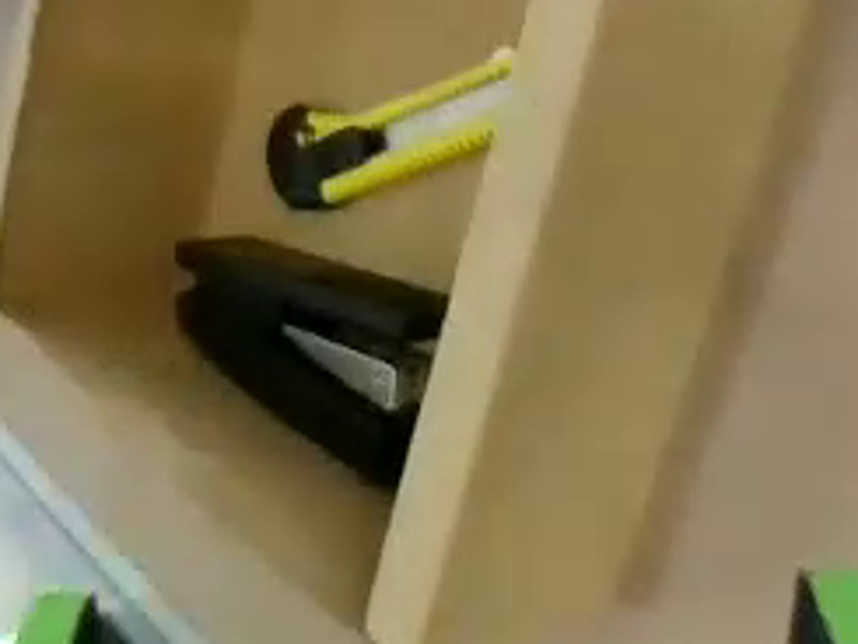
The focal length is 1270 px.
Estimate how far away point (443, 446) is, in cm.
28.4
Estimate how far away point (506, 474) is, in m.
0.292
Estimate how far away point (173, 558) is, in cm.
51.0
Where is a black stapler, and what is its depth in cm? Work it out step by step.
Position in the image: (330, 341)
Opposite edges: (274, 415), (320, 257)
Size in the image = √((320 − 274)² + (415 − 257)²) = 165 px
Actual size ≈ 5.6 cm
Depth = focal length × actual size / size in the image = 1270 × 5.6 / 165 = 43.1 cm
